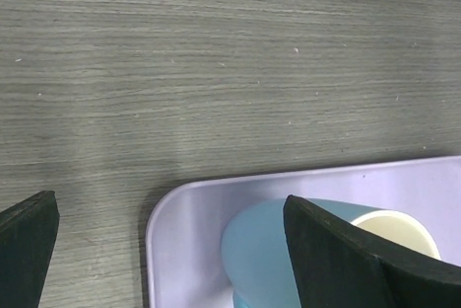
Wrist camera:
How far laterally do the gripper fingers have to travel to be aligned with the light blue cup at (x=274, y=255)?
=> 2.0 in right
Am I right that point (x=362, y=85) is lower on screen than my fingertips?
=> no
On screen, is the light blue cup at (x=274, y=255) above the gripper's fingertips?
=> no
